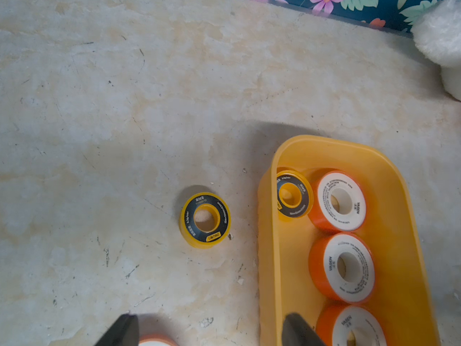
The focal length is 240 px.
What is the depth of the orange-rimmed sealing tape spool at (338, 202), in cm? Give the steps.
True size ≈ 7.0 cm
Opposite edges: (335, 231), (343, 173)
Apparent size = √((343 - 335)² + (231 - 173)²) = 59 px
Distance = focal length × true size / apparent size = 240 × 7.0 / 59 = 28.5 cm
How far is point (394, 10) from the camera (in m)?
0.461
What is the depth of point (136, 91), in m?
0.301
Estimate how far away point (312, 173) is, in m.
0.308
